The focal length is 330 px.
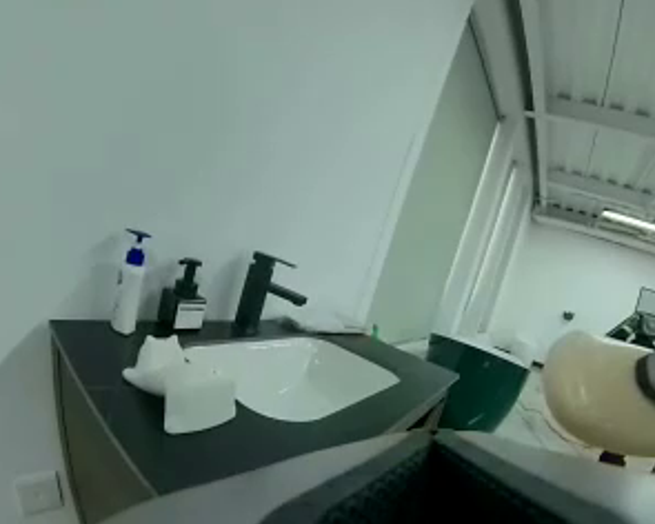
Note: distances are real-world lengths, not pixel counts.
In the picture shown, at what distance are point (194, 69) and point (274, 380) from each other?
2.164 ft

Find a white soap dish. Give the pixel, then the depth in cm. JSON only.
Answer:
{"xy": [196, 396], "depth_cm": 36.8}

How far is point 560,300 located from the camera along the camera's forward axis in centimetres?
352.5

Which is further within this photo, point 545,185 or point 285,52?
point 545,185

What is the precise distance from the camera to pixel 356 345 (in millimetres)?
908

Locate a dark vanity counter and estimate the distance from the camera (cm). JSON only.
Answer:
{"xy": [138, 427], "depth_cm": 34.6}

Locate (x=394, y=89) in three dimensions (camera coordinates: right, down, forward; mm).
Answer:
(200, -582, 1047)

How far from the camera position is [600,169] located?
305.5 cm

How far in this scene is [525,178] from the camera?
3.445m

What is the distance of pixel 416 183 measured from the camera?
1694 mm

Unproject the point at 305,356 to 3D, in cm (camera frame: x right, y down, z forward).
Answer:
(-6.2, 24.1, 86.2)

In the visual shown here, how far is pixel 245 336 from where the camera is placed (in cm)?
74.8

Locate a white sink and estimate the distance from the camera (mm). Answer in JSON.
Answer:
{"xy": [305, 374], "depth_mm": 859}

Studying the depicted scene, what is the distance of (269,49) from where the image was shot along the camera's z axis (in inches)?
26.71

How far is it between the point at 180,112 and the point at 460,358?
74.26 inches

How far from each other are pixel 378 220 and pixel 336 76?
0.532 metres

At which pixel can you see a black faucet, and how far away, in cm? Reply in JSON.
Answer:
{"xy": [265, 291], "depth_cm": 77.8}

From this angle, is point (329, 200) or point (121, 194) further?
point (329, 200)

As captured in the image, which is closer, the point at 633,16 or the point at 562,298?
the point at 633,16

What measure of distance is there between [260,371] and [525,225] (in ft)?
13.168

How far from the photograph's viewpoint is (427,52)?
111.9 cm
